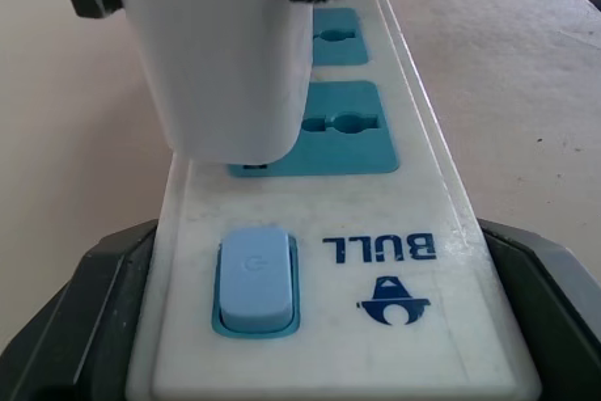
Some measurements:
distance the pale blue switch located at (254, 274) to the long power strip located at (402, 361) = 0.9 in
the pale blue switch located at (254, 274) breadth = 0.4 in
